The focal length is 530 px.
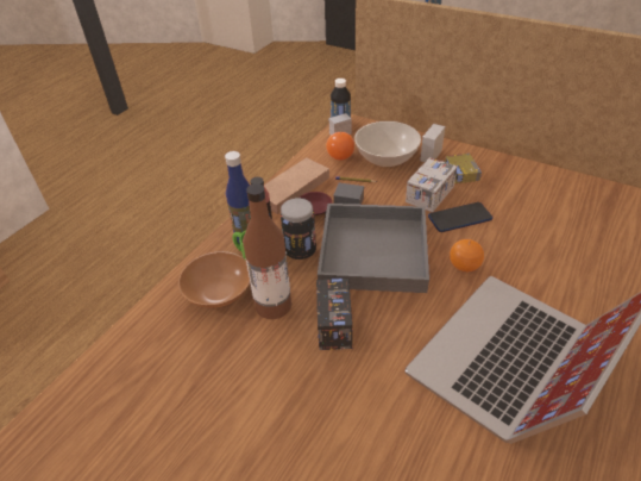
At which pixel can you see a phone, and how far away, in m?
(459,217), 1.265 m

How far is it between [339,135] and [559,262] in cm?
64.2

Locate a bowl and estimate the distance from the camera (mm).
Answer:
[387, 143], 1505 mm

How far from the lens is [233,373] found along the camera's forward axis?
97.9cm

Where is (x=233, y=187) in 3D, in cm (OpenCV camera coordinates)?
(-18.3, -11.3, 112.8)

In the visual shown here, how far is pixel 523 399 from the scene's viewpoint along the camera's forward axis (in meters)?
0.902

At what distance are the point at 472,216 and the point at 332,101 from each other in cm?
55.5

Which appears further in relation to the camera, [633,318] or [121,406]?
[121,406]

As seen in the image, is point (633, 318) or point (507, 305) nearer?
point (633, 318)

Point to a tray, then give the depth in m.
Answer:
(376, 247), 1.209 m

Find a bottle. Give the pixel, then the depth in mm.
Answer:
(265, 258), 953 mm

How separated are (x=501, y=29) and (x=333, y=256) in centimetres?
75.8

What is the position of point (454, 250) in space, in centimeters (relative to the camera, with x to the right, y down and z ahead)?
(28.6, 2.1, 111.9)

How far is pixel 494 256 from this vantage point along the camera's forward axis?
3.855 ft

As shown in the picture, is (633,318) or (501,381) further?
(501,381)

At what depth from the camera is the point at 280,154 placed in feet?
9.386

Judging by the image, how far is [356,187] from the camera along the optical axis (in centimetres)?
132.3

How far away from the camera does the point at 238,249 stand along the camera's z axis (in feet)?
3.915

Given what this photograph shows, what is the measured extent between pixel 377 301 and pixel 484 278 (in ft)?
0.788

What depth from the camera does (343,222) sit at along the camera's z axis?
1.277 metres

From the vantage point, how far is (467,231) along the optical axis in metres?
1.239
